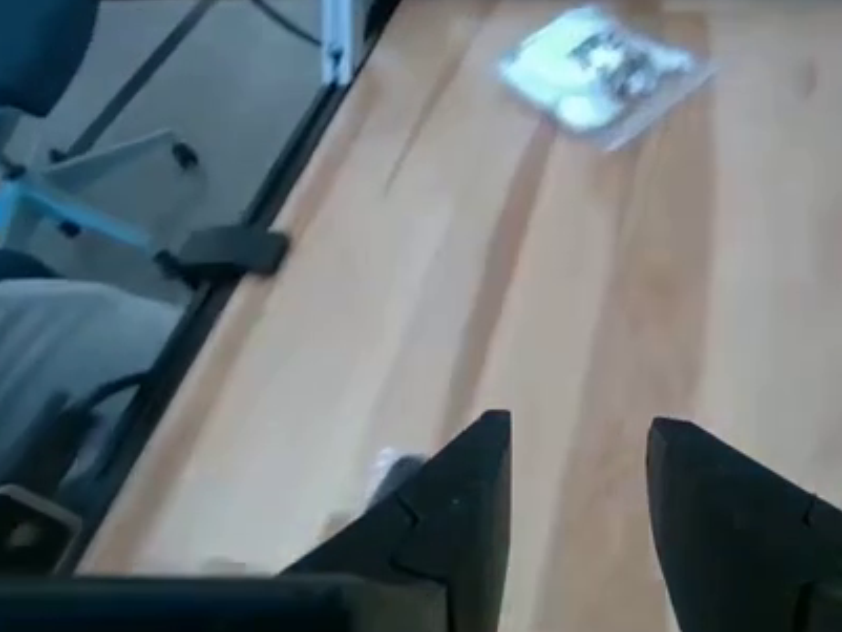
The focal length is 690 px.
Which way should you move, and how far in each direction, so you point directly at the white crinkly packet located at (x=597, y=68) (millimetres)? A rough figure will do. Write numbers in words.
Right thirty-three millimetres, then up fifty-four millimetres.
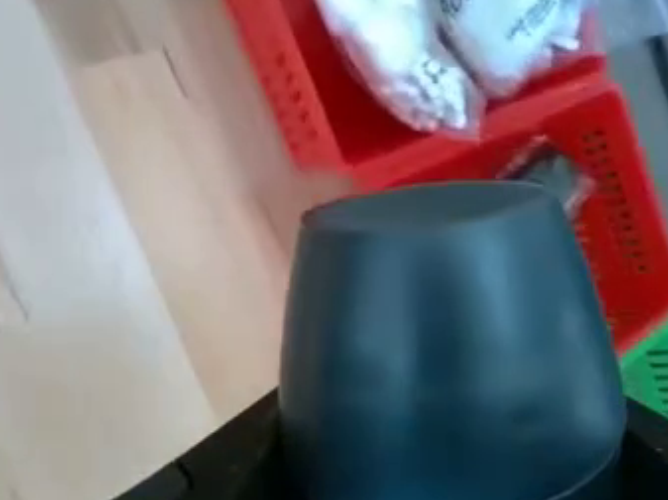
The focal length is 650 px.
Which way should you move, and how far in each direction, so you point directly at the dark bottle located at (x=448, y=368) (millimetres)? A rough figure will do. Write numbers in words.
Left three millimetres, then up twenty-three millimetres.
